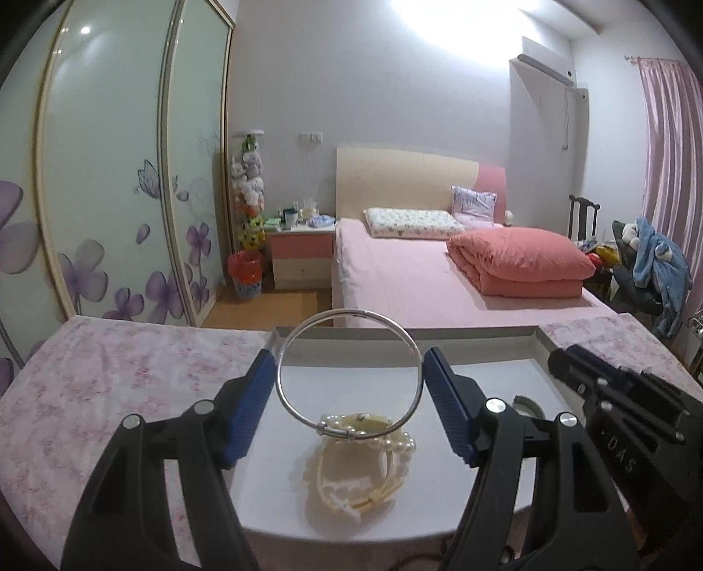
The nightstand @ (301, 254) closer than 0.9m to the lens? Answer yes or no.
No
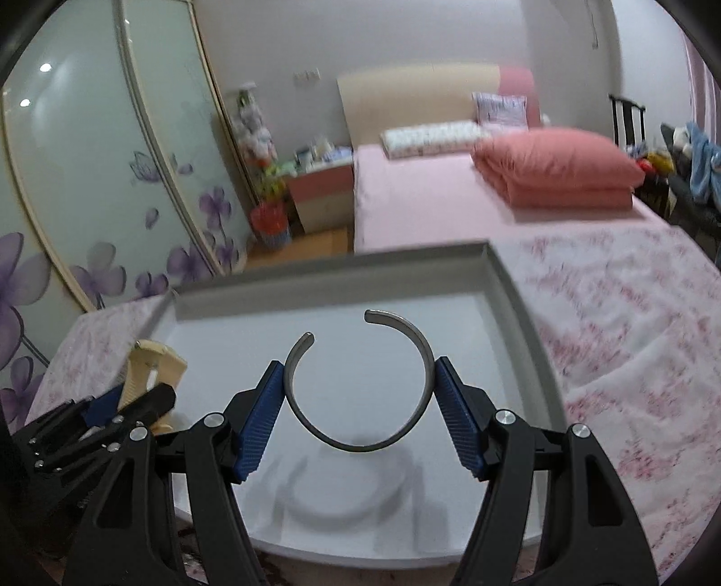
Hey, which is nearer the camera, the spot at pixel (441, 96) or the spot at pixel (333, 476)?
The spot at pixel (333, 476)
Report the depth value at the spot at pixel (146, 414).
0.11m
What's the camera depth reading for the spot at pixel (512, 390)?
0.14m
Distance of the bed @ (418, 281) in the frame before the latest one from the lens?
1.19m
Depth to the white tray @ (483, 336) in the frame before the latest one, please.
0.29m
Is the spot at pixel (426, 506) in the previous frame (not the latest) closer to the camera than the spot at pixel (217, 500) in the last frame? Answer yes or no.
No
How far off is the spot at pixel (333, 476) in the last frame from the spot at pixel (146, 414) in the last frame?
0.11m
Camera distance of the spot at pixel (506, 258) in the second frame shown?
0.23m
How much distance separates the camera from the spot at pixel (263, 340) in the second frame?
0.22m
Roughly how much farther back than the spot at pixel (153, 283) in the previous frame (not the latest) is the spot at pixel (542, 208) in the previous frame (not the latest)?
1.09m
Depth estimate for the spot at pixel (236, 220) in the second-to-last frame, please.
1.95m
